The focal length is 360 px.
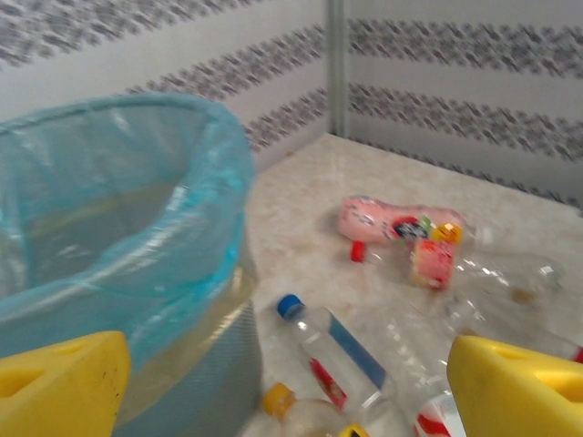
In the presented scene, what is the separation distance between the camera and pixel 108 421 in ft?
0.282

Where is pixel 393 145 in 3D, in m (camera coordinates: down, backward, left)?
(-0.176, -0.828, -0.251)

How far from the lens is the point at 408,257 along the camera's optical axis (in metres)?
0.512

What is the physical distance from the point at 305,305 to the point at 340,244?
0.153 m

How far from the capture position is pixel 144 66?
520mm

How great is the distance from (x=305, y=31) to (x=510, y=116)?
420 millimetres

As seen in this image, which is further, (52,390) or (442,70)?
(442,70)

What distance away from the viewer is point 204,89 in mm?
607

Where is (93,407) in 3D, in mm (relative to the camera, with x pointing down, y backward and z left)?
(42, -79, 43)

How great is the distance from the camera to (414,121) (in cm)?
76.1

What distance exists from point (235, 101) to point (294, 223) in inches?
10.07

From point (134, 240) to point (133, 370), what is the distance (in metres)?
0.071

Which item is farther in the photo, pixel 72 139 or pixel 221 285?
pixel 72 139

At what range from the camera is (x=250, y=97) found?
685mm

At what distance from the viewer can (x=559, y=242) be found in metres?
0.512

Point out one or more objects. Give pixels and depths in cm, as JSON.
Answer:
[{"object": "blue-capped bottle", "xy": [333, 350], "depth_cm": 37.8}, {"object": "pink bottle", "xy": [392, 218], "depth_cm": 50.7}]

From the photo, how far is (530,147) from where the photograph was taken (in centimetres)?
63.2

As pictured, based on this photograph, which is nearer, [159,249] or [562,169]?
[159,249]
